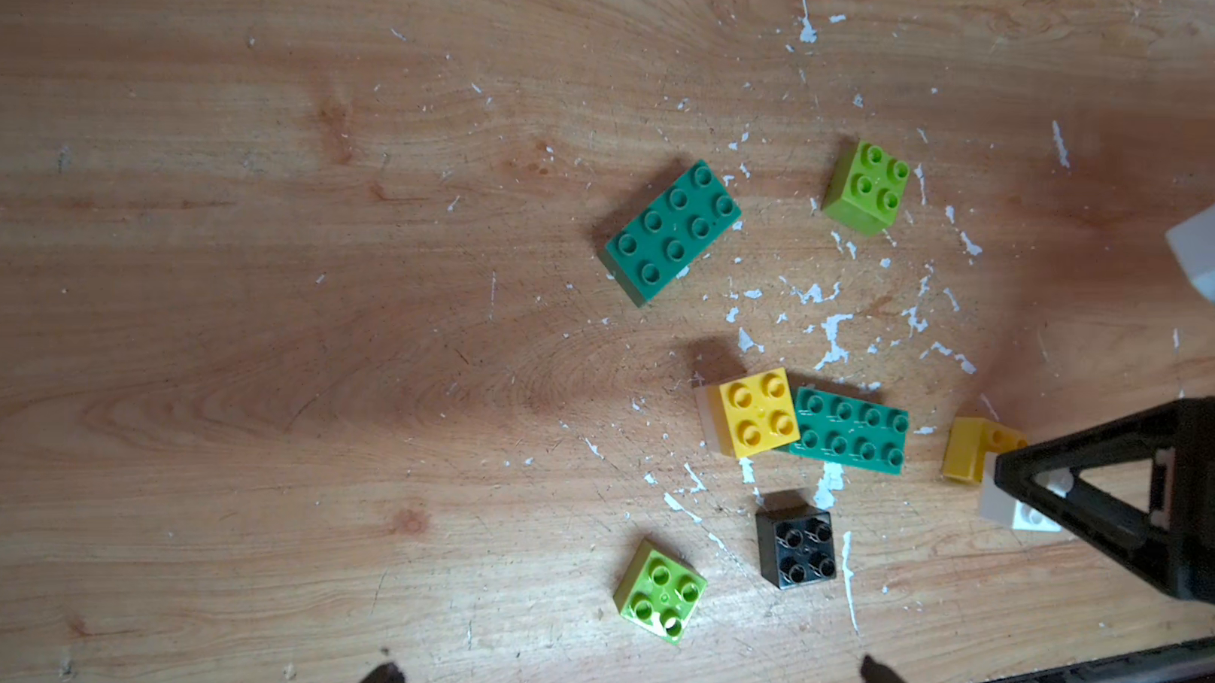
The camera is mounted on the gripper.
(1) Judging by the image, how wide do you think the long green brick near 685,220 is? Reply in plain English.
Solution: Maybe 0.032 m.
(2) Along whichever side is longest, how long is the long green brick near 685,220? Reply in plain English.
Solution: It measures roughly 0.067 m.
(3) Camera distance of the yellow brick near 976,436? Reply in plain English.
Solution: 0.276 m, roughly.
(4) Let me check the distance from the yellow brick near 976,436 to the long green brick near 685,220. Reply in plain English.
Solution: Just about 0.192 m.
